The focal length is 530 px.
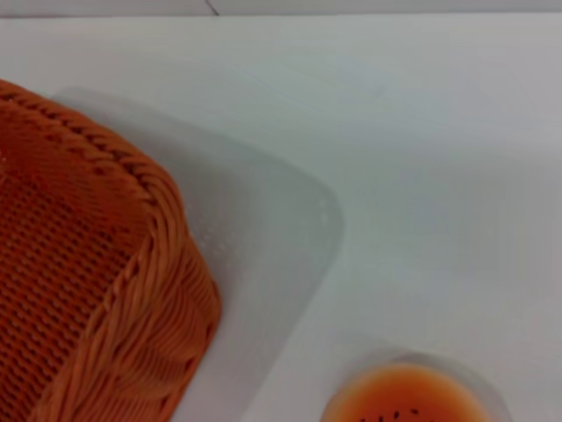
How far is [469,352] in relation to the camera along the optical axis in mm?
208

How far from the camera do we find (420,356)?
21.5 centimetres

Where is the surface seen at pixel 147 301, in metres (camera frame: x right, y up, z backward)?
(-0.045, -0.029, -0.174)

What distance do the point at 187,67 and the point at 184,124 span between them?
46 millimetres

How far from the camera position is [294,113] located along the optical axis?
0.971 ft

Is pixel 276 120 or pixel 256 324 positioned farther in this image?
pixel 276 120

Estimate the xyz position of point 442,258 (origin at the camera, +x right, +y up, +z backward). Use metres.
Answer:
(0.066, -0.020, -0.228)

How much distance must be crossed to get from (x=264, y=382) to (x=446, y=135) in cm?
14.1

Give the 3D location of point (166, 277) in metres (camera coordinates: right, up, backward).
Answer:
(-0.041, -0.022, -0.180)

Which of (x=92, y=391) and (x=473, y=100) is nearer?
(x=92, y=391)

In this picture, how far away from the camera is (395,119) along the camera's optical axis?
0.870 feet

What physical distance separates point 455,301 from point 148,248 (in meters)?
0.124

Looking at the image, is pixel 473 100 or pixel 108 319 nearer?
pixel 108 319

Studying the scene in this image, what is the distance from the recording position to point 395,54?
0.281m

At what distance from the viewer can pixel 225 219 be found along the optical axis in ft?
0.949

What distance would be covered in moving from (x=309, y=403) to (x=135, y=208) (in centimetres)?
11.0

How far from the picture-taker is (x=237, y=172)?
0.298 m

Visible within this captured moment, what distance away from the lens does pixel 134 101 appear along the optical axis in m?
0.365

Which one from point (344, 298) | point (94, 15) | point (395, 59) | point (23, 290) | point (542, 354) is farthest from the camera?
point (94, 15)

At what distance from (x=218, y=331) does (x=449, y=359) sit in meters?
0.110

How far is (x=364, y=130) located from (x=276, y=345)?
115mm

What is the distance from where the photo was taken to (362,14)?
0.990 feet

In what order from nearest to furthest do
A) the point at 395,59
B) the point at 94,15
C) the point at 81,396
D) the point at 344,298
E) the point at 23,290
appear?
the point at 81,396 → the point at 344,298 → the point at 395,59 → the point at 23,290 → the point at 94,15
